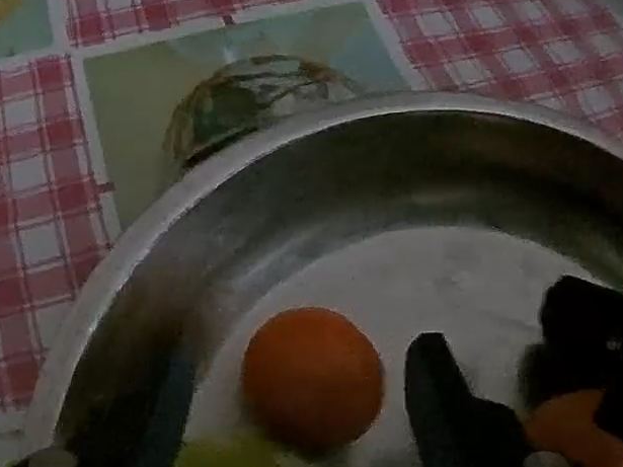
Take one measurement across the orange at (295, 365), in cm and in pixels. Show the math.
True size ~ 3.7 cm
Edges: (258, 328), (364, 434)
Size in pixels = sqrt((364 - 258)**2 + (434 - 328)**2) = 150 px
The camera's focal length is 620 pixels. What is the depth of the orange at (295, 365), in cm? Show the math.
Depth = focal length * true size / size in pixels = 620 * 3.7 / 150 = 15.3 cm
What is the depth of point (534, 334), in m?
0.184
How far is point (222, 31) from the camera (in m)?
0.233
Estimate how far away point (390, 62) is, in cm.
23.7
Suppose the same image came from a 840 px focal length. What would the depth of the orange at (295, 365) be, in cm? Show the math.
Depth = focal length * true size / size in pixels = 840 * 3.7 / 150 = 20.7 cm
